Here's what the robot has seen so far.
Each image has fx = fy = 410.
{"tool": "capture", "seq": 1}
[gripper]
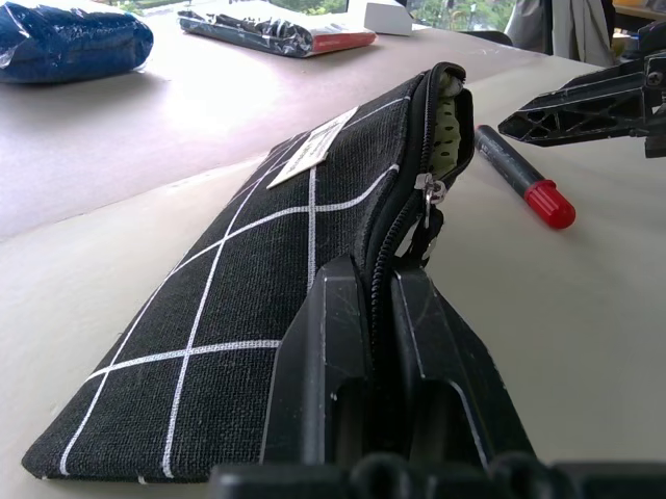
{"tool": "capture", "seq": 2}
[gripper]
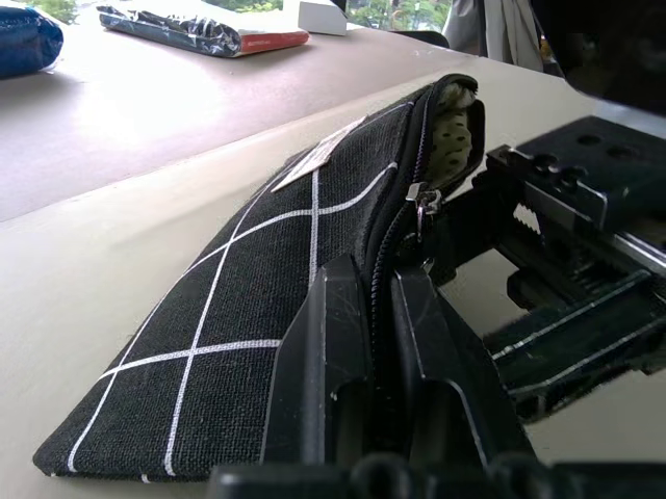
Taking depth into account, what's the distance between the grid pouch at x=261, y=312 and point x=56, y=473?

69 millimeters

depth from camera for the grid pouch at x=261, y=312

107 millimeters

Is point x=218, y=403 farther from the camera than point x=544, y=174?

no

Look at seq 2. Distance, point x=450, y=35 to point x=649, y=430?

1064 millimeters

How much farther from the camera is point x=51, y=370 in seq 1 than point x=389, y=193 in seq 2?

27 millimeters

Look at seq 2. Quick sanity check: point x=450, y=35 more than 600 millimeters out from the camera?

yes

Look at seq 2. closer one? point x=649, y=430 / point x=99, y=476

point x=99, y=476

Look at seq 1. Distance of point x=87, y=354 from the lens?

139 millimeters

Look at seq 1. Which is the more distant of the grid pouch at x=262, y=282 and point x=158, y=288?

point x=158, y=288

